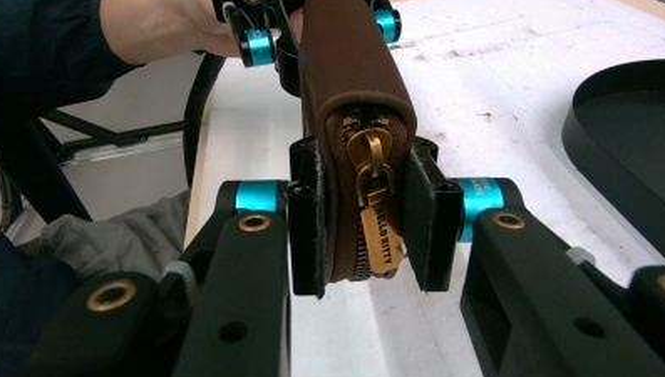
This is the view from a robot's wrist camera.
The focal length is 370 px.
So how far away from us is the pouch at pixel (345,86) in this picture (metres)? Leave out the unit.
0.093

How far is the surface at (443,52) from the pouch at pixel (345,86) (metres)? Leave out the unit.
0.365

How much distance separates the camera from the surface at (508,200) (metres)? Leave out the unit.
0.088

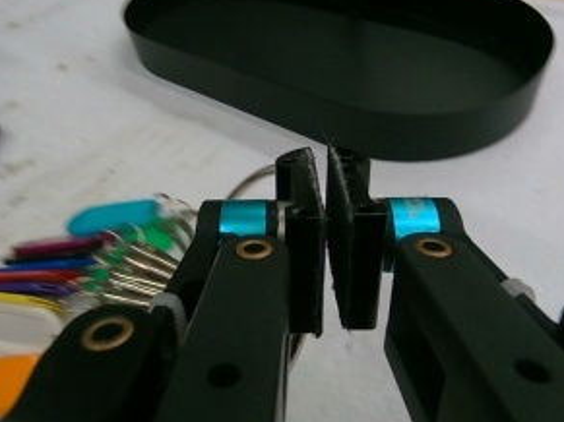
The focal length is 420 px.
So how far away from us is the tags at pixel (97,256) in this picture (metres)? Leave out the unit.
0.174

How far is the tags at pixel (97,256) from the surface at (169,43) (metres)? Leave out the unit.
0.212

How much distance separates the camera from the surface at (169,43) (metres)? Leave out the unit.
0.325

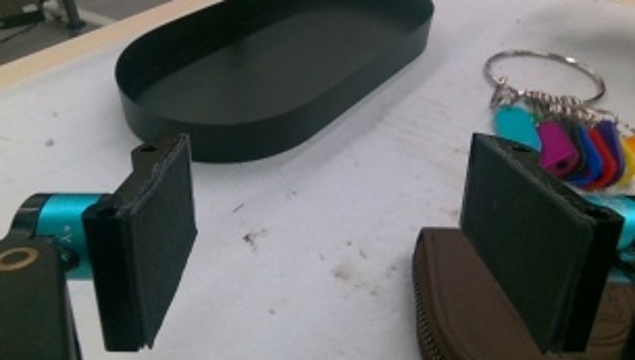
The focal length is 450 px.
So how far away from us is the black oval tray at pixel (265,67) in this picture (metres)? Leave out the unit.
0.361

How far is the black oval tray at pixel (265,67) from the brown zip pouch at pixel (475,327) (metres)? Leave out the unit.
0.257

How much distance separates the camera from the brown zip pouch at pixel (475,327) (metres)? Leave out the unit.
0.176

